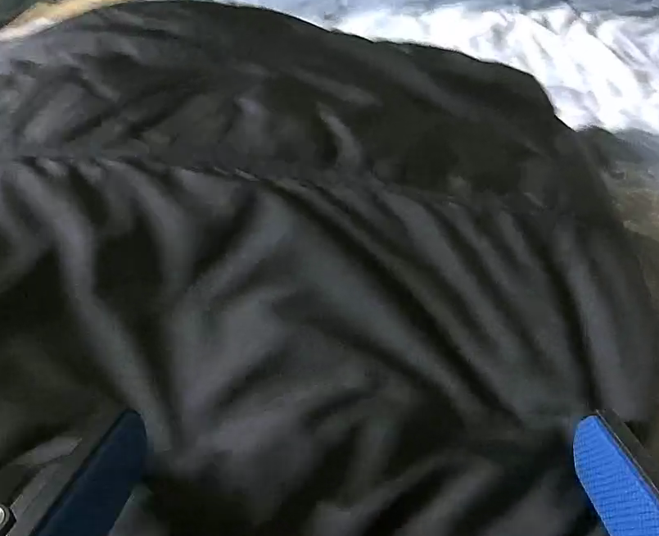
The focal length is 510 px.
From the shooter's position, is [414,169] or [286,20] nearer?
[414,169]

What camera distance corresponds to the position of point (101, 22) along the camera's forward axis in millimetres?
222

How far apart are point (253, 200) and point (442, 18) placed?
0.501 meters

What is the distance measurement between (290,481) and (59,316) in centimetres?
8.4

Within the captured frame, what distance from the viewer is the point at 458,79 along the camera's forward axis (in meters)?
0.220

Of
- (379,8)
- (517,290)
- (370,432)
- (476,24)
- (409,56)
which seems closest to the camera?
(370,432)

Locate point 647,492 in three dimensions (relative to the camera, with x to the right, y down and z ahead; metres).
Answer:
(0.055, 0.040, 0.069)

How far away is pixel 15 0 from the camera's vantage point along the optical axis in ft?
4.205

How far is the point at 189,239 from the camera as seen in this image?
0.148 metres

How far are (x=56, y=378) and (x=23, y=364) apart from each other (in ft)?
0.039

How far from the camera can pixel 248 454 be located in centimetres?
11.3

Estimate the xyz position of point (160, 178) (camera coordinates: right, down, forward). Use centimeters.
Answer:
(-5.5, -2.9, 15.8)

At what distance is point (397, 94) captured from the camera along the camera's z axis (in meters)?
0.202

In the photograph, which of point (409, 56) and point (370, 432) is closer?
point (370, 432)

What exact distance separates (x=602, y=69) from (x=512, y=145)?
32.2cm

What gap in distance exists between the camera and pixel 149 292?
0.461ft

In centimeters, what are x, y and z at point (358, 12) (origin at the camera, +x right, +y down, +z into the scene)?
(3.5, -33.2, 60.0)

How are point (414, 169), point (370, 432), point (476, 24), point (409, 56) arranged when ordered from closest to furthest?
1. point (370, 432)
2. point (414, 169)
3. point (409, 56)
4. point (476, 24)

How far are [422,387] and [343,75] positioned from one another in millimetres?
141

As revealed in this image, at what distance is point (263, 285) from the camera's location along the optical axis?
0.140m

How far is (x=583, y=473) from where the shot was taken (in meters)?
0.097

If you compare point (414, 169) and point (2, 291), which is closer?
point (2, 291)

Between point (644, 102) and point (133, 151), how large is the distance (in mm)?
397
